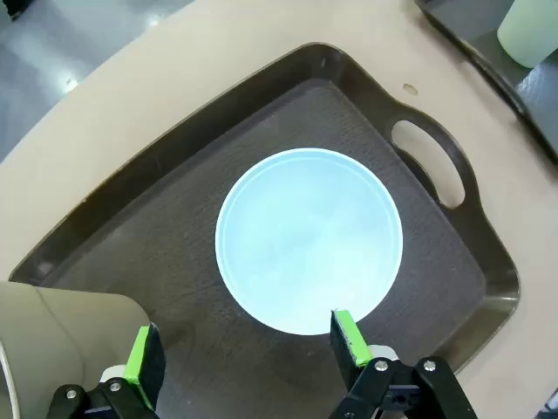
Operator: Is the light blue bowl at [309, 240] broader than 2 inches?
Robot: Yep.
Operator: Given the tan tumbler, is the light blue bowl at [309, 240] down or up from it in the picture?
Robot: up
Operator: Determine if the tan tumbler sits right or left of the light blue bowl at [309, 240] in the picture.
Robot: left
